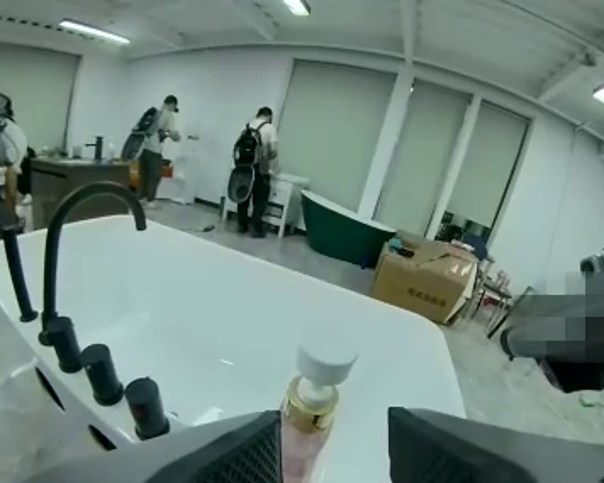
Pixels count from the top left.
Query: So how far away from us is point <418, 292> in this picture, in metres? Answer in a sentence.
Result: The camera is 1.99m from point <418, 292>.
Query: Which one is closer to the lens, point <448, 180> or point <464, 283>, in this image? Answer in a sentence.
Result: Point <464, 283> is the nearer one.
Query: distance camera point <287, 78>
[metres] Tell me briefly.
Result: Around 3.49m.
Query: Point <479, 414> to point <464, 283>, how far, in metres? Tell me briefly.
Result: ~1.04m
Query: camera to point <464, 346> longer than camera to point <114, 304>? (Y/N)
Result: Y.
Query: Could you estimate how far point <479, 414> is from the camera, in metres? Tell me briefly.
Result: 1.05m.
